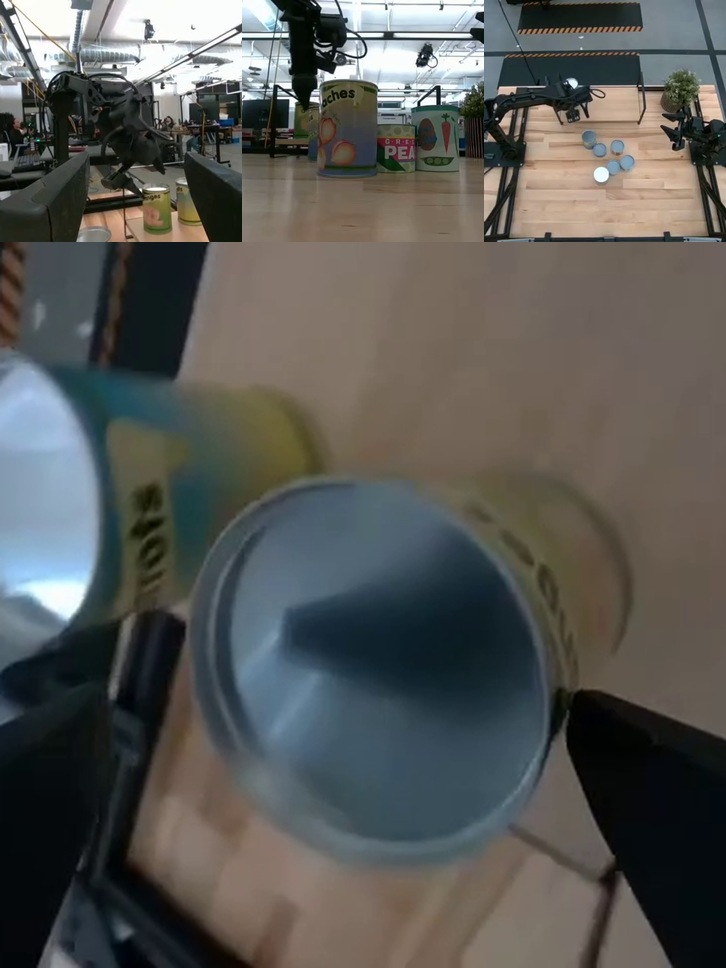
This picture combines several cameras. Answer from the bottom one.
1. What is the yellow-labelled can at (x=375, y=662)'s position relative to the fingertips, in the tool frame? Give it in cm. No need to be exact. Format: JSON Count right and up and forward as positive.
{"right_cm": 0, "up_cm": 1, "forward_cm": 0}
